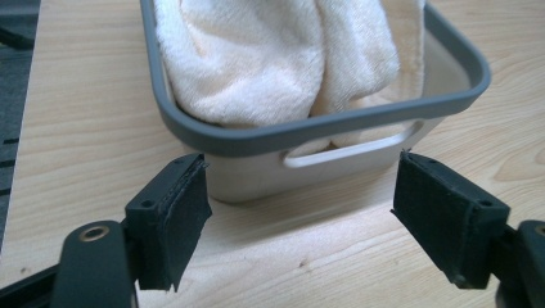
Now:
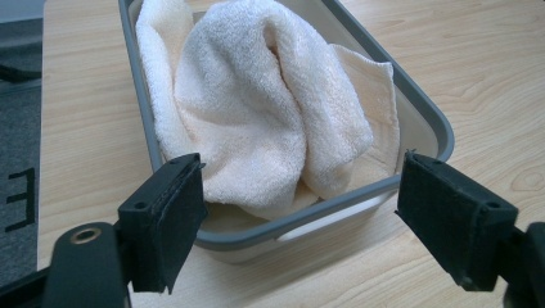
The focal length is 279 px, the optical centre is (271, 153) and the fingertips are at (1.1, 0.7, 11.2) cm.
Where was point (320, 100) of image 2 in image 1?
[346, 7]
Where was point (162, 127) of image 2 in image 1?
[164, 29]
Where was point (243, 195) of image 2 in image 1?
[250, 110]
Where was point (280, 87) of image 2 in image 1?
out of view
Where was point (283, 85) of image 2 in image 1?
out of view
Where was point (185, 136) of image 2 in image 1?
[189, 42]
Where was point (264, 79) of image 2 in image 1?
out of view
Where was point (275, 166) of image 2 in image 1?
[288, 84]
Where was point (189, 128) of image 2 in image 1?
[195, 41]
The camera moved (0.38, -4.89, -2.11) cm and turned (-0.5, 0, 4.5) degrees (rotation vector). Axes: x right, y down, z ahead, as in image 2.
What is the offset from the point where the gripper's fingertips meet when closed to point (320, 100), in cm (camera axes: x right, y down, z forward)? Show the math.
In image 1: (346, 7)
Lens distortion: small
Corrected for the turn = (346, 7) rotated by (0.5, 0, -4.5) degrees = (335, -2)
Shift in y = -2 - 100 = -102 px
Pixels from centre = -2 - 153 = -155 px
Depth = (focal length × move down - pixels from centre × move ahead) / shift = (279 × (-4.89) - (-155) × (-2.11)) / (-102) = (-1364.31 - 327.05) / (-102) = -1691.36 / (-102) = 16.6 cm
Right of the camera = (x - centre x) × depth / focal length = (320 - 271) × 16.6 / 279 = 2.9 cm
Down from the camera = (y - centre y) × depth / focal length = (100 - 153) × 16.6 / 279 = -3.2 cm
From the fingertips = (right, down, depth) - fingertips = (2.9, -3.2, 16.6) - (1.1, 0.7, 11.2) = (1.8, -3.9, 5.4) cm
Between the fingers? no
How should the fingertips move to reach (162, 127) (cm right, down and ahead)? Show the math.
In image 1: (164, 29)
Lens distortion: small
Corrected for the turn = (164, 29) rotated by (0.5, 0, -4.5) degrees = (154, 35)
Shift in y = 35 - 127 = -92 px
Pixels from centre = 35 - 153 = -118 px
Depth = (focal length × move down - pixels from centre × move ahead) / shift = (279 × (-4.89) - (-118) × (-2.11)) / (-92) = (-1364.31 - 248.98) / (-92) = -1613.29 / (-92) = 17.5 cm
Right of the camera = (x - centre x) × depth / focal length = (162 - 271) × 17.5 / 279 = -6.8 cm
Down from the camera = (y - centre y) × depth / focal length = (127 - 153) × 17.5 / 279 = -1.6 cm
From the fingertips = (right, down, depth) - fingertips = (-6.8, -1.6, 17.5) - (1.1, 0.7, 11.2) = (-7.9, -2.3, 6.3) cm
Between the fingers? no
